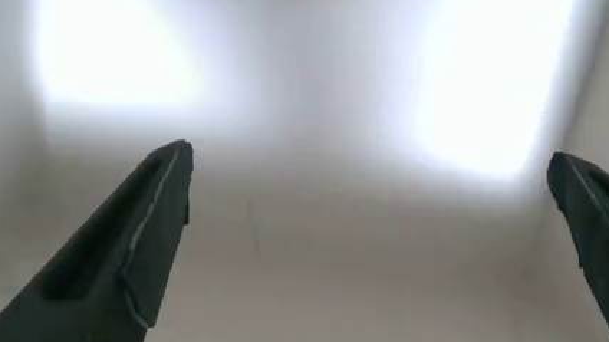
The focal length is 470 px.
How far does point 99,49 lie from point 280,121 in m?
0.11

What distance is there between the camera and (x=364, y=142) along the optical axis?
0.29m

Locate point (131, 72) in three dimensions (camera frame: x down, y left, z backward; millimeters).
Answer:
(-57, 99, -278)

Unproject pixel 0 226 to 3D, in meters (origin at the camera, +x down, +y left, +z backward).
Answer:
(0.030, 0.162, -0.262)

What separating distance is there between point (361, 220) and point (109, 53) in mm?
180

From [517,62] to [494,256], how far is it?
0.13 m

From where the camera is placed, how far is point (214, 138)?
0.29 metres

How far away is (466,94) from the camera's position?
0.914 ft

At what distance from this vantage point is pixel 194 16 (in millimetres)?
267

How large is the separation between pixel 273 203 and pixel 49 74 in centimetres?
14.8

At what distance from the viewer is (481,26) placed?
0.27 metres

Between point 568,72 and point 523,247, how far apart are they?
0.12 m

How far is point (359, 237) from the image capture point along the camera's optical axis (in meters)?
0.31

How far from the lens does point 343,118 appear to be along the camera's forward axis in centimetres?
28.5

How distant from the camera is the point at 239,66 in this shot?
10.86 inches

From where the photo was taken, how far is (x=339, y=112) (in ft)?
0.93

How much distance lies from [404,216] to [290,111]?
101 mm

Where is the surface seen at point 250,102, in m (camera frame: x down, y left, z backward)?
(-0.041, 0.031, -0.283)
